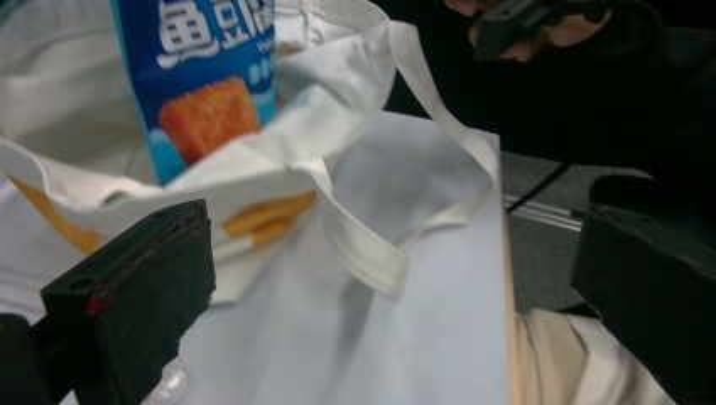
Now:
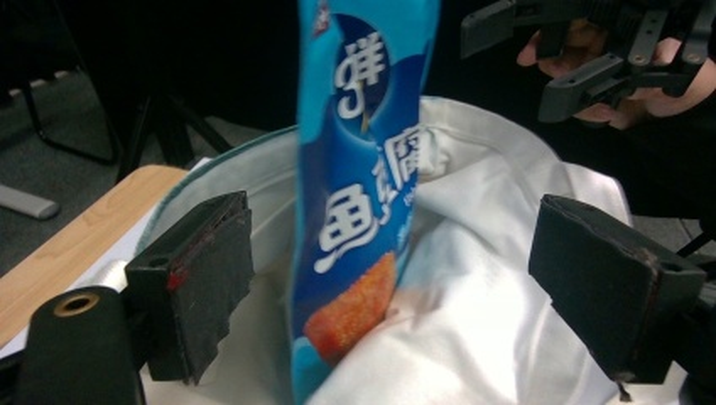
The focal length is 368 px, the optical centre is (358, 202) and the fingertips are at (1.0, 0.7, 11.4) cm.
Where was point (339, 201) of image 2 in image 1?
[177, 12]
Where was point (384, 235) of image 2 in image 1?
[229, 58]
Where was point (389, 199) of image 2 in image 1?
[234, 33]
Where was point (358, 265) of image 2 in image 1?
[204, 75]
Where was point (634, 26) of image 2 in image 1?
out of view
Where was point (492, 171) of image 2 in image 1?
[351, 44]
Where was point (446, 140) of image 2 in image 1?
[318, 22]
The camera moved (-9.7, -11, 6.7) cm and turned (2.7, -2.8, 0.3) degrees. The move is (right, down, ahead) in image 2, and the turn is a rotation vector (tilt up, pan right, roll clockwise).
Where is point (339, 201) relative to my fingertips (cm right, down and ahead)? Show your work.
Same point in image 1: (177, 12)
Lens distortion: small
Without the rotation = (177, 12) rotated by (-2.7, 2.8, -0.3) degrees = (202, 38)
Disparity in y = 38 − 201 = -163 px
Pixels from centre = 38 − 202 = -164 px
Depth = (focal length × move down − pixels from centre × move ahead) / disparity = (368 × (-11) − (-164) × 6.7) / (-163) = (-4048 − (-1098.8)) / (-163) = -2949.2 / (-163) = 18.1 cm
Right of the camera = (x − centre x) × depth / focal length = (339 − 358) × 18.1 / 368 = -0.9 cm
Down from the camera = (y − centre y) × depth / focal length = (201 − 202) × 18.1 / 368 = 0.0 cm
From the fingertips = (right, down, depth) − fingertips = (-0.9, 0.0, 18.1) − (1.0, 0.7, 11.4) = (-1.9, -0.7, 6.7) cm
Between the fingers? no
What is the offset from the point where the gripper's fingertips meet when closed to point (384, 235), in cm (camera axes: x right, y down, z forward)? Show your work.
Same point in image 1: (229, 58)
Lens distortion: small
Without the rotation = (229, 58) rotated by (-2.7, 2.8, -0.3) degrees = (250, 80)
Disparity in y = 80 − 235 = -155 px
Pixels from centre = 80 − 202 = -122 px
Depth = (focal length × move down − pixels from centre × move ahead) / disparity = (368 × (-11) − (-122) × 6.7) / (-155) = (-4048 − (-817.4)) / (-155) = -3230.6 / (-155) = 20.8 cm
Right of the camera = (x − centre x) × depth / focal length = (384 − 358) × 20.8 / 368 = 1.5 cm
Down from the camera = (y − centre y) × depth / focal length = (235 − 202) × 20.8 / 368 = 1.9 cm
From the fingertips = (right, down, depth) − fingertips = (1.5, 1.9, 20.8) − (1.0, 0.7, 11.4) = (0.5, 1.2, 9.4) cm
Between the fingers? no
